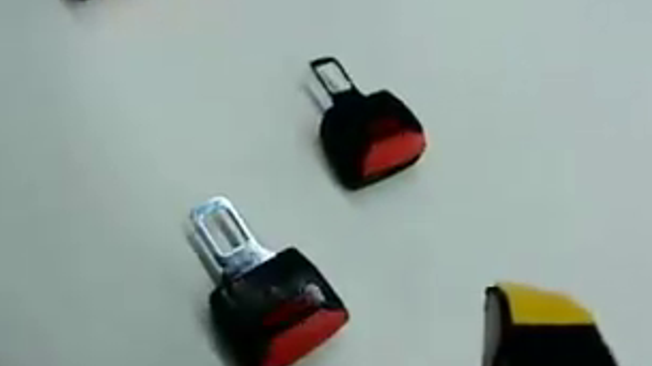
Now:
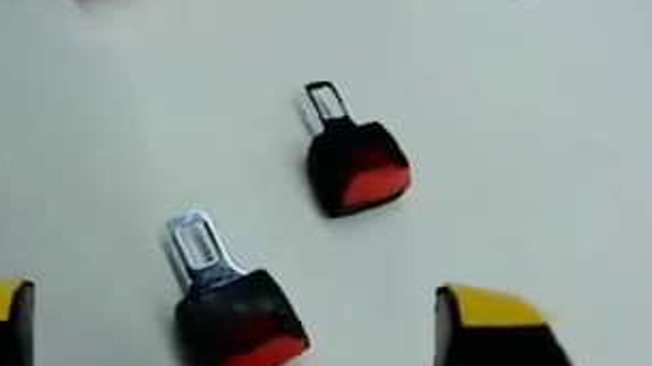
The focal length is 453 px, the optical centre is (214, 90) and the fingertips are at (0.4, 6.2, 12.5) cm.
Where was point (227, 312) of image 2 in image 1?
[263, 297]
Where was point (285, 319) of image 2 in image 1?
[322, 295]
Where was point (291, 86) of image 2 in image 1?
[295, 66]
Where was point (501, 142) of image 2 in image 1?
[507, 99]
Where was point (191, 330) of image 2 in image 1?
[227, 319]
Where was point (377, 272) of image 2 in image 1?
[404, 238]
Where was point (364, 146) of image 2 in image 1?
[375, 116]
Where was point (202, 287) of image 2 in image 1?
[233, 274]
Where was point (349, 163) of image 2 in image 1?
[363, 134]
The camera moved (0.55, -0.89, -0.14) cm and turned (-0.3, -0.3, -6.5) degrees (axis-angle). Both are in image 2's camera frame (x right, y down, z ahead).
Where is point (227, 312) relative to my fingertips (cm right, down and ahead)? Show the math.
Same point in image 1: (263, 297)
Lens distortion: too large to triangulate
Depth ≈ 17.7 cm
Right of the camera ≈ 0.6 cm
Down from the camera ≈ 9.5 cm
Offset = (right, down, depth) - fingertips = (0.6, 9.5, 17.7) - (0.4, 6.2, 12.5) = (0.2, 3.3, 5.2) cm
Between the fingers? no
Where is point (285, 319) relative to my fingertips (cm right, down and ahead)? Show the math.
Same point in image 1: (322, 295)
Lens distortion: too large to triangulate
Depth ≈ 17.5 cm
Right of the camera ≈ 3.0 cm
Down from the camera ≈ 9.8 cm
Offset = (right, down, depth) - fingertips = (3.0, 9.8, 17.5) - (0.4, 6.2, 12.5) = (2.6, 3.6, 5.0) cm
Between the fingers? no
